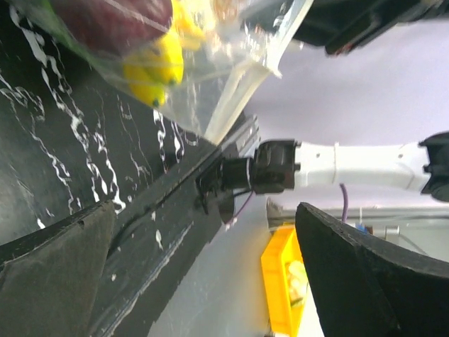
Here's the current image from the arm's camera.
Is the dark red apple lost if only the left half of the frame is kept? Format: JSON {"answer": "no"}
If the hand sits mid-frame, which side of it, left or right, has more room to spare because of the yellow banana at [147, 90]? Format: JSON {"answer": "right"}
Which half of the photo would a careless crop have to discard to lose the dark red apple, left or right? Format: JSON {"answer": "left"}
